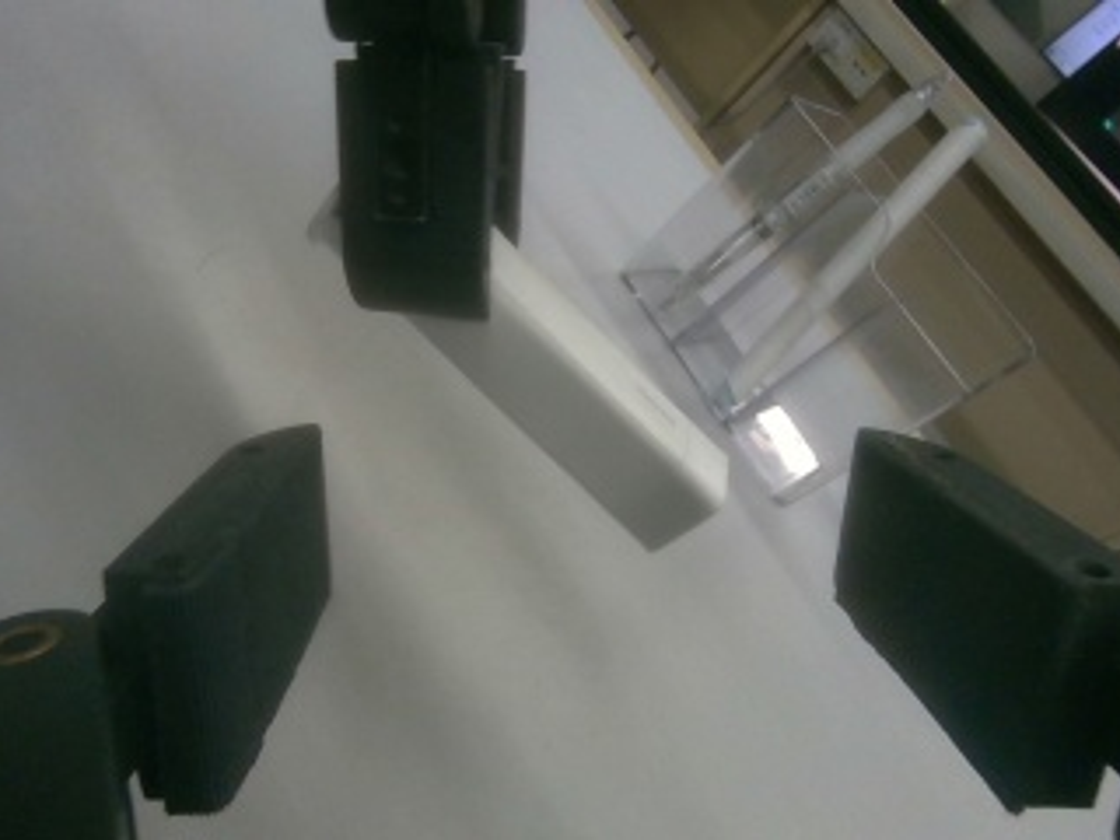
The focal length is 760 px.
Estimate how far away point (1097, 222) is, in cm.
123.5
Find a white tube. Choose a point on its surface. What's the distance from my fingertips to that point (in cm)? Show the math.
Where the fingertips would meet: at (573, 464), depth ≈ 11.2 cm
White tube: at (960, 145), depth ≈ 29.6 cm
Forward = object depth - fingertip depth = 29.6 - 11.2 = 18.4 cm
Right of the fingertips ≈ 16.7 cm
Down from the fingertips ≈ -11.4 cm
Distance = sqrt(forward^2 + right^2 + down^2) = sqrt(18.4^2 + 16.7^2 + (-11.4)^2) = 27.3 cm
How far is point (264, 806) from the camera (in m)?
0.142
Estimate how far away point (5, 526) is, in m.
0.142
